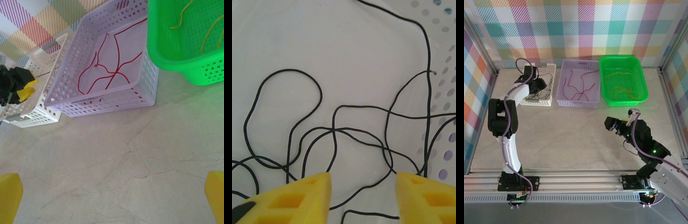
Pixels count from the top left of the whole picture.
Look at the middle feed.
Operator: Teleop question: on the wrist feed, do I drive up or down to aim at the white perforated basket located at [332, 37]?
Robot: up
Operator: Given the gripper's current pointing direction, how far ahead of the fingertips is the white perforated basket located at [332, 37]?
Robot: ~11.3 centimetres
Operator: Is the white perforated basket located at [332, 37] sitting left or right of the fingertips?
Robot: left
